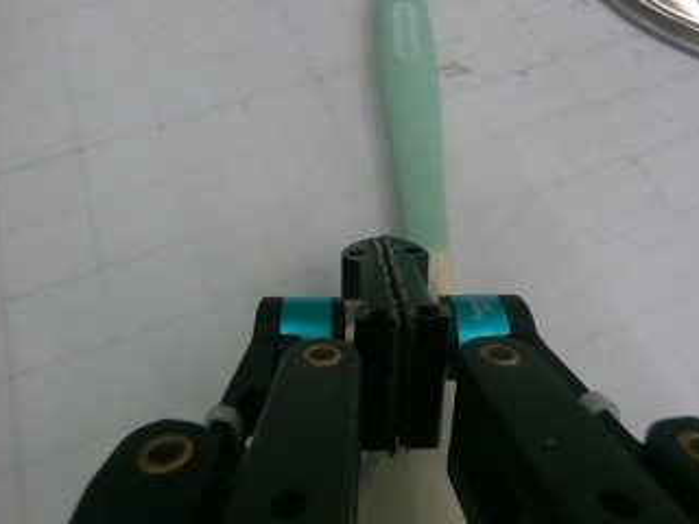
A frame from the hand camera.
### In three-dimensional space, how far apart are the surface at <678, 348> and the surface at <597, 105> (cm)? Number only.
7.2

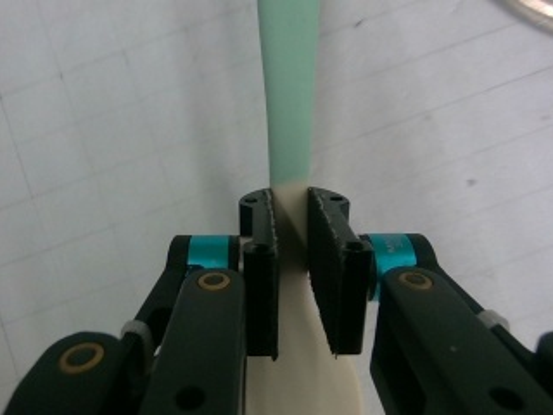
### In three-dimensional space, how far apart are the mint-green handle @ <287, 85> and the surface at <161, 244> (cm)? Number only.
7.3

